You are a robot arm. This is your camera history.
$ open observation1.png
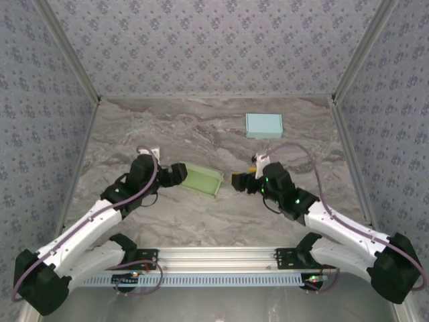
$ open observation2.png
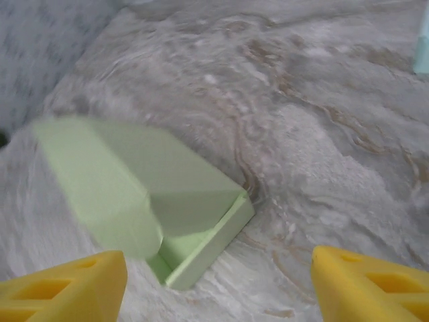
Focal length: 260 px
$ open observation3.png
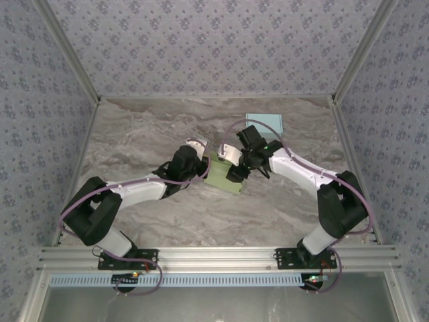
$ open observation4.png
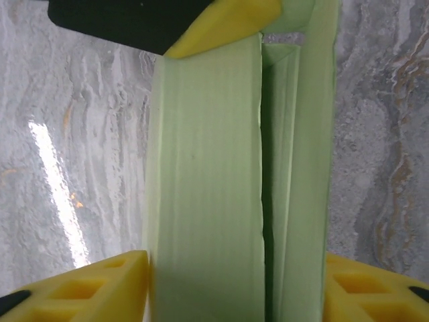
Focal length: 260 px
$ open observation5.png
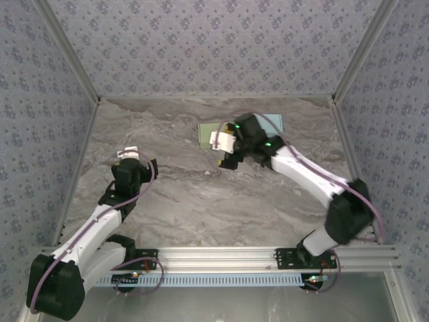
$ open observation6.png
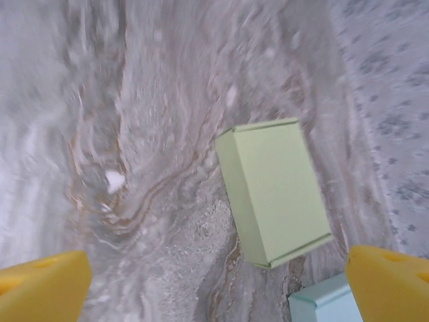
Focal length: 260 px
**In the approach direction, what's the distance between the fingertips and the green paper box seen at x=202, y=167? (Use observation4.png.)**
0.5 cm

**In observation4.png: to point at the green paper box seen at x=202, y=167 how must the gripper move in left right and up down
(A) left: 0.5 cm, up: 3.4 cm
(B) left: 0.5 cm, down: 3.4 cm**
(A)

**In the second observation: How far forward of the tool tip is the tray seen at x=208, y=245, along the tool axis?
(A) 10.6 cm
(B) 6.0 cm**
(A)

